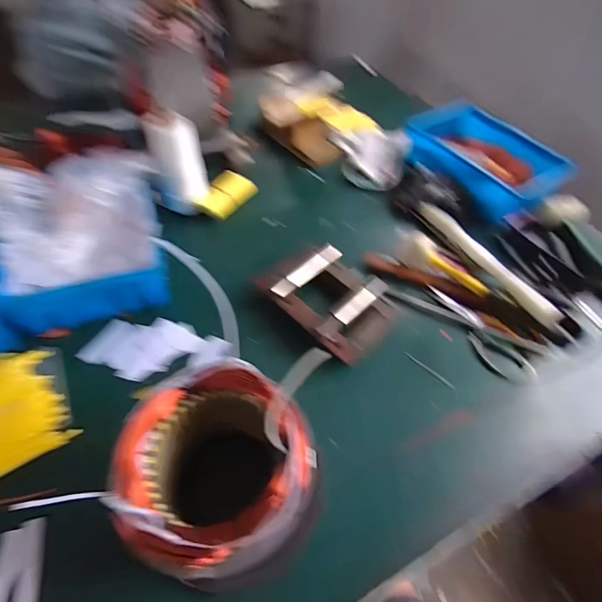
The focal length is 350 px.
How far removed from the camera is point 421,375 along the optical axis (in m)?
0.512

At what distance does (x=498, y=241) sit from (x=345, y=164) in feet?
1.154

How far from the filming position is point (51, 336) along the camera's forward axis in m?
0.496

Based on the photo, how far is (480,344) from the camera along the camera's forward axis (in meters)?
0.542

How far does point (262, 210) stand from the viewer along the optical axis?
80.5 centimetres

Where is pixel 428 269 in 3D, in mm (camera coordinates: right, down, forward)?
(217, -53, 601)

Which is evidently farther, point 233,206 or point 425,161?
point 425,161

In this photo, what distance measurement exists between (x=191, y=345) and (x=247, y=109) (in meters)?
0.590

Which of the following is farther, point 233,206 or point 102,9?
point 102,9

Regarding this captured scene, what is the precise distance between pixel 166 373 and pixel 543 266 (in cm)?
67.1

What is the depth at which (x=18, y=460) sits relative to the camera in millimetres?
395

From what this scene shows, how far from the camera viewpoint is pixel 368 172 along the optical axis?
2.453 ft

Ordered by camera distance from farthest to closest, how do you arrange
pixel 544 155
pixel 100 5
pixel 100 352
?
pixel 100 5 > pixel 544 155 > pixel 100 352

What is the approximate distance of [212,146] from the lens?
78.9cm

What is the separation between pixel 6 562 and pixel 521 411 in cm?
62.1

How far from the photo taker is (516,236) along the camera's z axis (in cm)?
68.2

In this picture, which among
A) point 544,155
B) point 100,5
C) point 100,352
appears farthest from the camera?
point 100,5

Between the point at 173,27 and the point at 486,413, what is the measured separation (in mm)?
977

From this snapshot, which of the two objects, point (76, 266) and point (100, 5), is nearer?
point (76, 266)

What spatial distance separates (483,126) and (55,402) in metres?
0.992

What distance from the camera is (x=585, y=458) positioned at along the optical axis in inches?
18.35

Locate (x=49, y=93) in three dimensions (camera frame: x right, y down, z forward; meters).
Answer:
(-0.723, -0.596, 1.017)

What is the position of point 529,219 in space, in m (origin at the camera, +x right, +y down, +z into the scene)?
(0.474, -0.170, 0.733)
